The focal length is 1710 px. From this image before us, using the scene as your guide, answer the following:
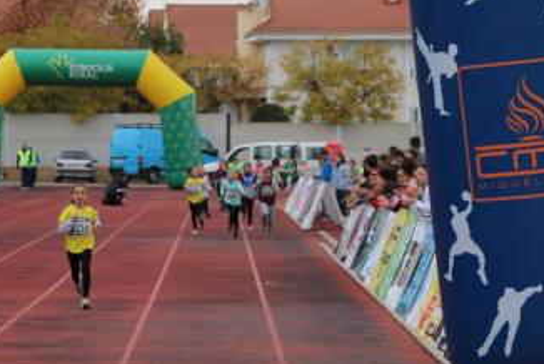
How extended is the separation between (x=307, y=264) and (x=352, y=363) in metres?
11.8

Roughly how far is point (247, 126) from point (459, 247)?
57.6 m

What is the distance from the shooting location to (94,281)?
2315 cm

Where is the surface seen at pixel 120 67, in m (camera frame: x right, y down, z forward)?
(-4.71, -3.57, 53.05)

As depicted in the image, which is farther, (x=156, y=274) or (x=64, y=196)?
(x=64, y=196)

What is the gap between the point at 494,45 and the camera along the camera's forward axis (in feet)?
42.1

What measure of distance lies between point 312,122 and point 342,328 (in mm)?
54990

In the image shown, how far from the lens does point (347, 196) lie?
114 ft

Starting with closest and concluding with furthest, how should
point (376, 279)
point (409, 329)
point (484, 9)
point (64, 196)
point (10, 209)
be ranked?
point (484, 9), point (409, 329), point (376, 279), point (10, 209), point (64, 196)

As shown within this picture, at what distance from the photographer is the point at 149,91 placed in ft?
175

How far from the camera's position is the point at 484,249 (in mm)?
12981

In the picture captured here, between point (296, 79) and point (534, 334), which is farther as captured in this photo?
point (296, 79)

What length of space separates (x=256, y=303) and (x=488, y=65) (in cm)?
827

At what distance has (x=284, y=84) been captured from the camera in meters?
76.4

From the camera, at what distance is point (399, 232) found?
20.5 meters

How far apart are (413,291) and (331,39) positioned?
201ft

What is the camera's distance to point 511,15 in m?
12.8

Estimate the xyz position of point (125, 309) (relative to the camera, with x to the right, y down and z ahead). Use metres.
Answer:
(-1.67, 1.46, 19.45)

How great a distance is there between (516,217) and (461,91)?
1036 millimetres

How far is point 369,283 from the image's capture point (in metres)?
22.4

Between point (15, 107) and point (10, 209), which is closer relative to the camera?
point (10, 209)

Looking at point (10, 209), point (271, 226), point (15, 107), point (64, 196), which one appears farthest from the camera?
point (15, 107)

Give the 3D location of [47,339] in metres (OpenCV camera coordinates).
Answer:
(-2.16, 1.52, 16.36)
